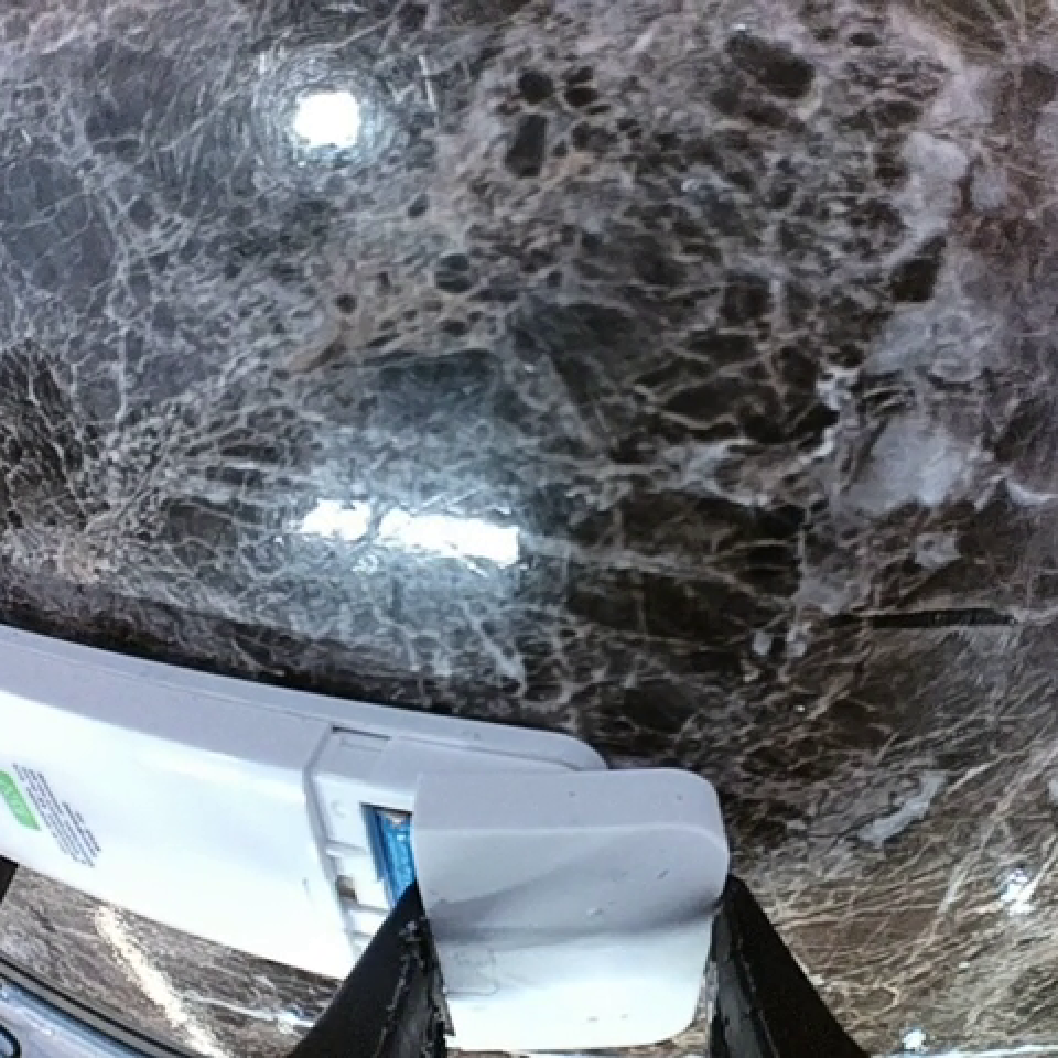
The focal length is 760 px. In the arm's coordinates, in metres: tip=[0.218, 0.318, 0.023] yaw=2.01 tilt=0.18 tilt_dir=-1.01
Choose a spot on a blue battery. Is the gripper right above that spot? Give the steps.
Blue battery: pixel (386, 825)
Going straight down, the gripper lands at: (572, 913)
Offset right in the image ≈ -0.023 m
Offset up in the image ≈ 0.017 m
Image right, in the arm's axes = (cos(yaw), sin(yaw)) = (cos(2.01), sin(2.01)) = (-0.425, 0.905)
Image up, in the arm's axes = (-sin(yaw), cos(yaw)) = (-0.905, -0.425)
Move = offset right × image right + offset up × image up = -0.023 × (-0.425, 0.905) + 0.017 × (-0.905, -0.425) = (-0.006, -0.028) m
Goal = tip + move = (0.218, 0.318) + (-0.006, -0.028) = (0.212, 0.290) m
Distance to move = √((-0.006)² + (-0.028)²) = 0.029 m
Lined up (within 0.02 m)? 0.029 ≥ 0.02, so no
